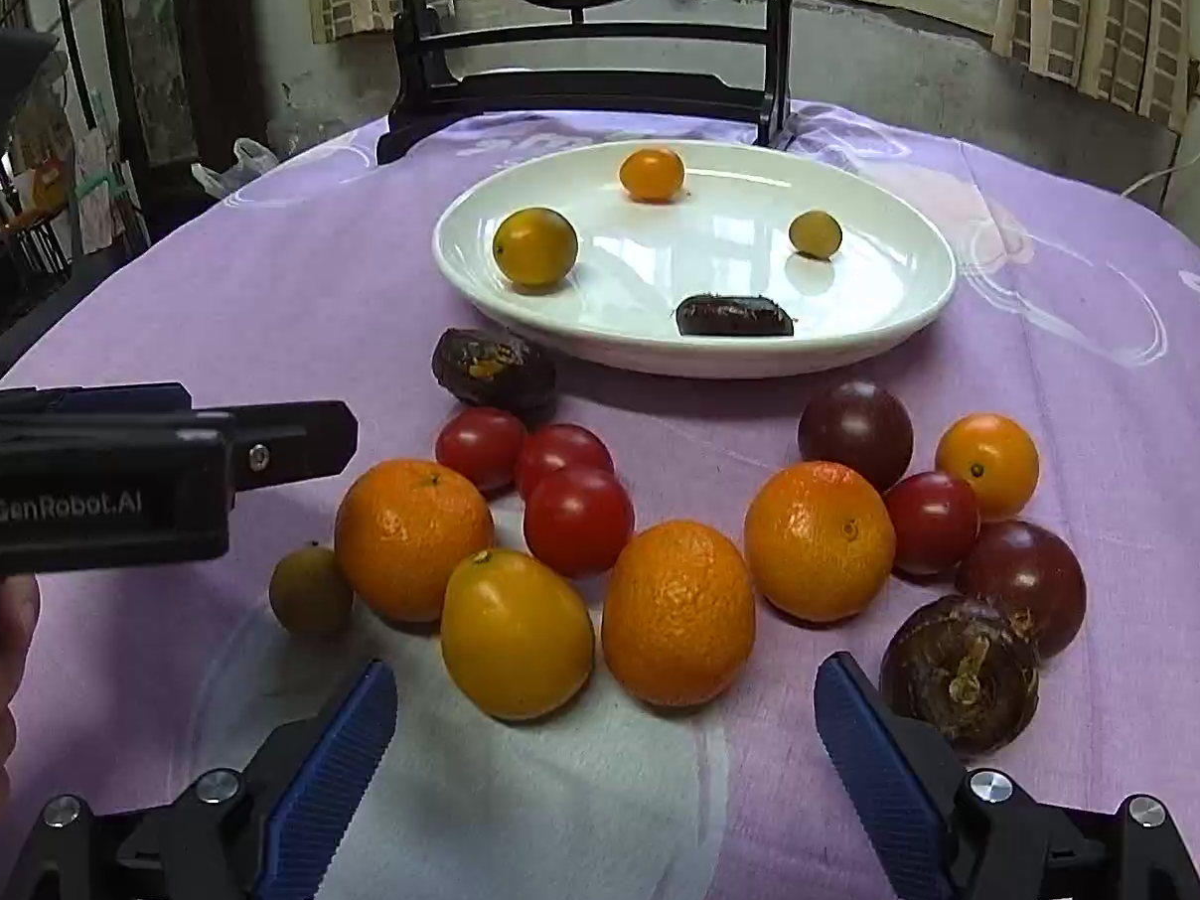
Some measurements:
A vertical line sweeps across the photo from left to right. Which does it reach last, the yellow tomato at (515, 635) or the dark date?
the dark date
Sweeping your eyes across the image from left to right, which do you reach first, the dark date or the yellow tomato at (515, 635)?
the yellow tomato
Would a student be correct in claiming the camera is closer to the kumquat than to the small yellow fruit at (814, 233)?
yes
